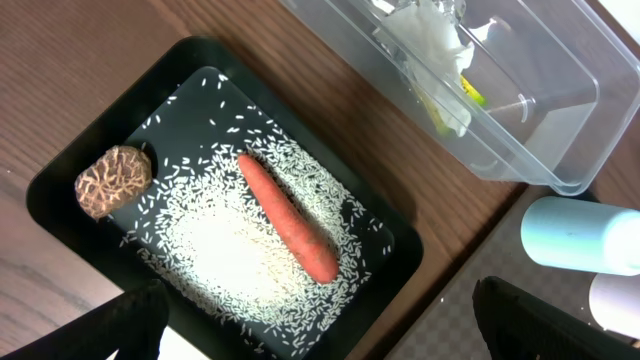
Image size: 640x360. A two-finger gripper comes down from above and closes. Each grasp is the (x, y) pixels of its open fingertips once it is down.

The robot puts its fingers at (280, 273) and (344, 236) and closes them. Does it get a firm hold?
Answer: Yes

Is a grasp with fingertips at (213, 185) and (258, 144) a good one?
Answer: No

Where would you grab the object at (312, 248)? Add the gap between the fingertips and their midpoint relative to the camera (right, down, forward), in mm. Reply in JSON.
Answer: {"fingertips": [[263, 236], [305, 201]], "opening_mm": 48, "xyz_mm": [-33, 34, 295]}

